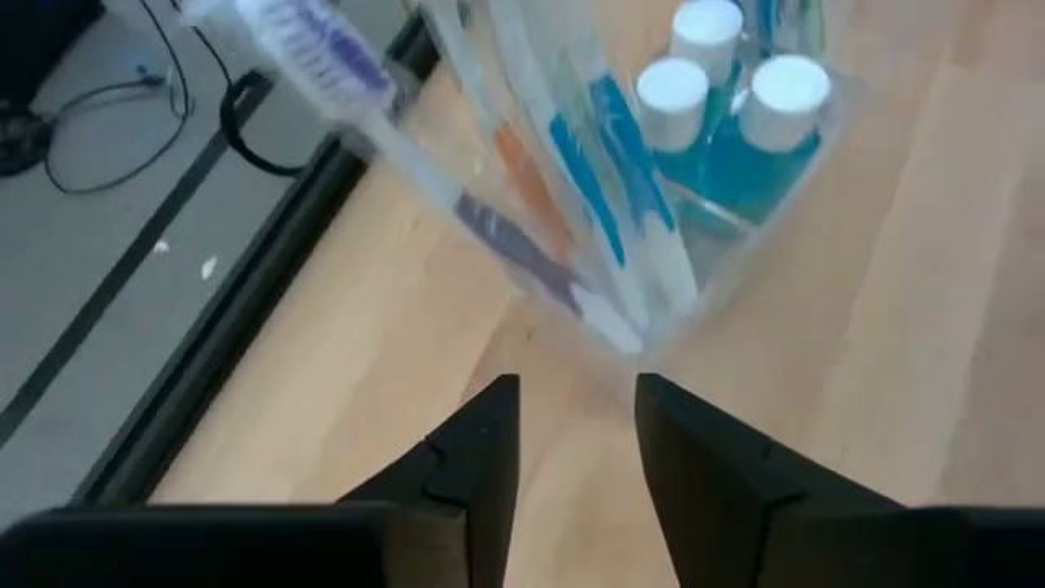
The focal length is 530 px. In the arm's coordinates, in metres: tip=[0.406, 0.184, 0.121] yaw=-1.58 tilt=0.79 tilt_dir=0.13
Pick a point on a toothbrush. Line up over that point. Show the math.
Toothbrush: pixel (306, 35)
Going straight down, the gripper lands at: (594, 468)
Gap right in the picture: about -0.048 m
Gap up in the picture: about 0.061 m
Picture right, in the arm's axes = (cos(yaw), sin(yaw)) = (cos(-1.58), sin(-1.58)) = (-0.009, -1.000)
Picture up, in the arm's axes = (-sin(yaw), cos(yaw)) = (1.000, -0.009)
Move = gap right * picture right + gap up * picture up = -0.048 * (-0.009, -1.000) + 0.061 * (1.000, -0.009) = (0.061, 0.047) m
Goal = tip + move = (0.406, 0.184) + (0.061, 0.047) = (0.467, 0.231) m
Length of the move = sqrt(0.061^2 + 0.047^2) = 0.077 m
Lined up already (within 0.02 m)? 0.077 >= 0.02, so no
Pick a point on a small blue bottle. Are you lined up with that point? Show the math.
Small blue bottle: pixel (763, 146)
Going straight down, the gripper lands at: (594, 468)
Gap right in the picture: about 0.062 m
Gap up in the picture: about 0.090 m
Picture right, in the arm's axes = (cos(yaw), sin(yaw)) = (cos(-1.58), sin(-1.58)) = (-0.009, -1.000)
Picture up, in the arm's axes = (-sin(yaw), cos(yaw)) = (1.000, -0.009)
Move = gap right * picture right + gap up * picture up = 0.062 * (-0.009, -1.000) + 0.090 * (1.000, -0.009) = (0.089, -0.063) m
Goal = tip + move = (0.406, 0.184) + (0.089, -0.063) = (0.495, 0.121) m
Length of the move = sqrt(0.089^2 + (-0.063)^2) = 0.109 m
Lined up (within 0.02 m)? 0.109 >= 0.02, so no
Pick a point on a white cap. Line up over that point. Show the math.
White cap: pixel (698, 35)
Going straight down, the gripper lands at: (594, 468)
Gap right in the picture: about 0.043 m
Gap up in the picture: about 0.121 m
Picture right, in the arm's axes = (cos(yaw), sin(yaw)) = (cos(-1.58), sin(-1.58)) = (-0.009, -1.000)
Picture up, in the arm's axes = (-sin(yaw), cos(yaw)) = (1.000, -0.009)
Move = gap right * picture right + gap up * picture up = 0.043 * (-0.009, -1.000) + 0.121 * (1.000, -0.009) = (0.121, -0.044) m
Goal = tip + move = (0.406, 0.184) + (0.121, -0.044) = (0.527, 0.140) m
Length of the move = sqrt(0.121^2 + (-0.044)^2) = 0.129 m
Lined up already (within 0.02 m)? 0.129 >= 0.02, so no
